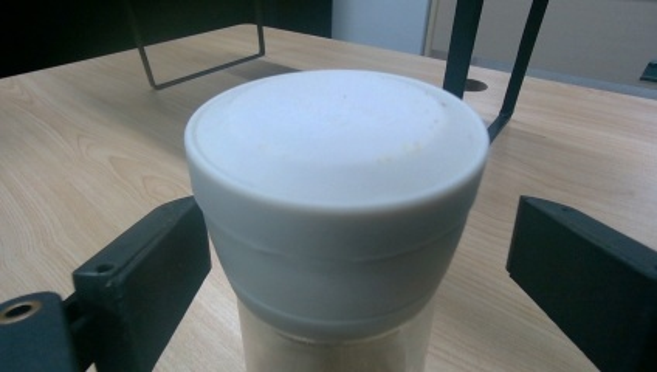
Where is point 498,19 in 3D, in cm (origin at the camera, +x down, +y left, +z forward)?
(-61.9, -63.4, 124.5)

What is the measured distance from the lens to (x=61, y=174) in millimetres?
290

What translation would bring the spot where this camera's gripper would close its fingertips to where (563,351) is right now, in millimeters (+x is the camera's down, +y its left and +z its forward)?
(75, -107, 52)

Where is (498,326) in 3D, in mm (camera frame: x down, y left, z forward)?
(74, -89, 175)

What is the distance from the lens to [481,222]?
0.779ft

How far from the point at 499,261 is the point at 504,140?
165 mm

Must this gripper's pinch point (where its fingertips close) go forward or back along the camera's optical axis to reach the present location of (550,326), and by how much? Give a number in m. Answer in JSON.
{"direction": "forward", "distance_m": 0.062}

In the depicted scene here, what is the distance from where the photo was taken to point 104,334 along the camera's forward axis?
0.186 feet

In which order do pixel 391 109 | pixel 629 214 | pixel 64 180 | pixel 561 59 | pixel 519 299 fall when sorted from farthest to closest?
pixel 561 59, pixel 64 180, pixel 629 214, pixel 519 299, pixel 391 109

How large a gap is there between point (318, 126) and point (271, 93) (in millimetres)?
18

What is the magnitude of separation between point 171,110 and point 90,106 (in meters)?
0.11

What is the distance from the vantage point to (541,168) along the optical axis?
29.2cm

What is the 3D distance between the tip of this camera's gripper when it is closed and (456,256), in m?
0.13

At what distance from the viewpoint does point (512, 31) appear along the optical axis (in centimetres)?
123.8

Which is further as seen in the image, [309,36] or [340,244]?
[309,36]

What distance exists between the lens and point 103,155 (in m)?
0.31

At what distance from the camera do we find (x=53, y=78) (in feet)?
1.58

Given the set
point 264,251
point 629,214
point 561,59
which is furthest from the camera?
point 561,59

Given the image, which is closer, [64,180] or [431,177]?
[431,177]

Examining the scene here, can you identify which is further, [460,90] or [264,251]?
[460,90]

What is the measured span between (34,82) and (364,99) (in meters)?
0.59

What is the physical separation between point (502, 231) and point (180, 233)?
219 mm

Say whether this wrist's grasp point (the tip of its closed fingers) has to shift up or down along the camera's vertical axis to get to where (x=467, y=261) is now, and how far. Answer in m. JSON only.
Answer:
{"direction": "down", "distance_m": 0.041}

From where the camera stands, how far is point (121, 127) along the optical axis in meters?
0.36

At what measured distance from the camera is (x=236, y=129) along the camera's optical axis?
0.200 feet

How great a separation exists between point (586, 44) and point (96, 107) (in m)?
1.41

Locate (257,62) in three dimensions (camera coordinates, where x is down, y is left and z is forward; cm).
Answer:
(-19.4, 11.0, 53.0)
